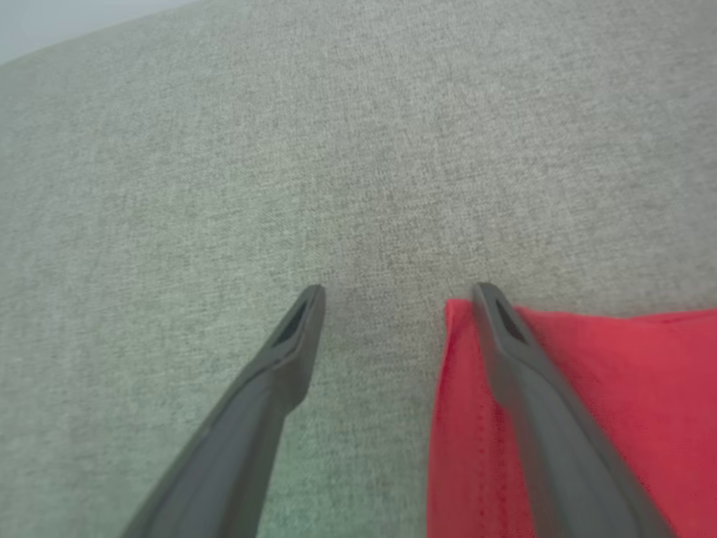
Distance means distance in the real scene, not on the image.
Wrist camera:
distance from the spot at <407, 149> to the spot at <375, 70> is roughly 3.6 cm
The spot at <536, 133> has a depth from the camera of 10.9 cm.
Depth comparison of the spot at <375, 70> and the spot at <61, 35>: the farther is the spot at <61, 35>.
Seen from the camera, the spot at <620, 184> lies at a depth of 9.8 cm.
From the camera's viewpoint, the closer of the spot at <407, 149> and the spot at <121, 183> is the spot at <407, 149>.
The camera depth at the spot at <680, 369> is 8.0 cm.
